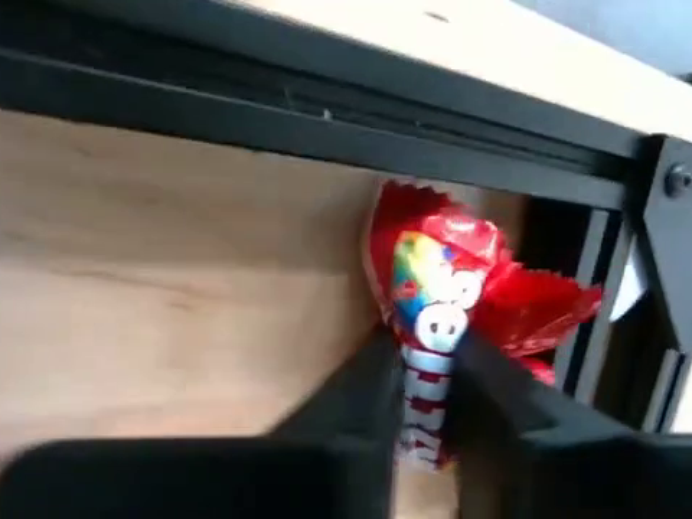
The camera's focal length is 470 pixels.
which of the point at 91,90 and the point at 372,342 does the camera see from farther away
Looks like the point at 372,342.
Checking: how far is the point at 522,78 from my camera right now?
Looks like 102 millimetres.
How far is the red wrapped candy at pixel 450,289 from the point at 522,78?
51 millimetres or so.
